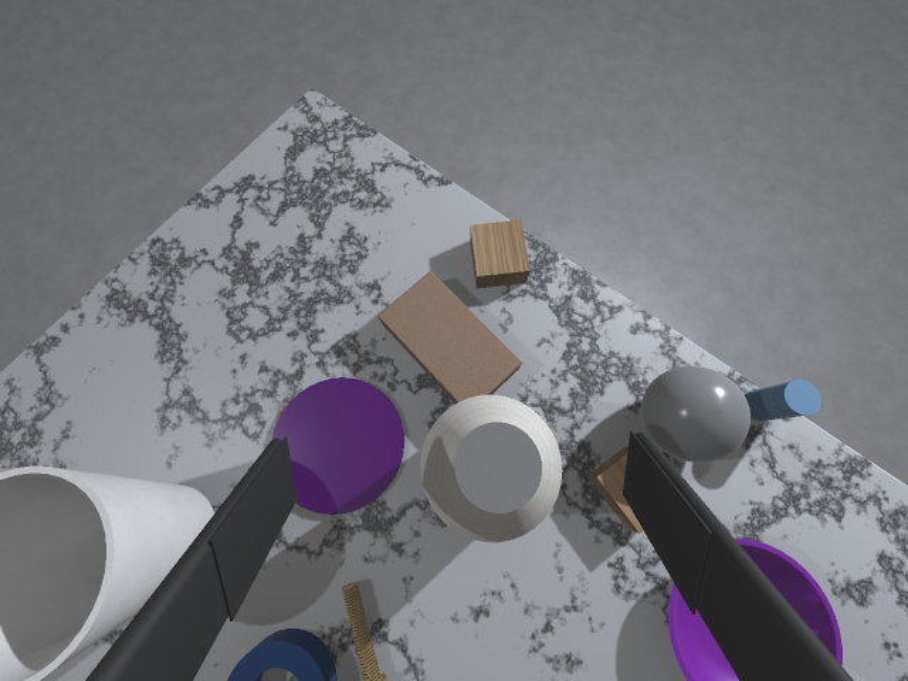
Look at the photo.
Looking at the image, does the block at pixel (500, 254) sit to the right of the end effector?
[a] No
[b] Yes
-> [b] Yes
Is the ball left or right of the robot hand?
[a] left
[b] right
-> [b] right
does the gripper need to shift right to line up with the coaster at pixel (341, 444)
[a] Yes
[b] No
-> [b] No
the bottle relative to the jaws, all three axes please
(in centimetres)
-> Right 1.1 centimetres, down 0.7 centimetres, forward 0.8 centimetres
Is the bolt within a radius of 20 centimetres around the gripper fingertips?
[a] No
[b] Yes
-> [b] Yes
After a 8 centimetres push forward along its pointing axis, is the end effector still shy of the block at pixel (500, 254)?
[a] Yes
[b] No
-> [a] Yes
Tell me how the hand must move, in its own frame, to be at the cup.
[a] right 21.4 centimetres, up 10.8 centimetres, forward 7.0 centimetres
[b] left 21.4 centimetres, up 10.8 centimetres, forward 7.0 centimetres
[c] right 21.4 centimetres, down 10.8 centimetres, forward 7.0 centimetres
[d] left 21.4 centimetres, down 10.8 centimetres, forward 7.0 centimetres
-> [d] left 21.4 centimetres, down 10.8 centimetres, forward 7.0 centimetres
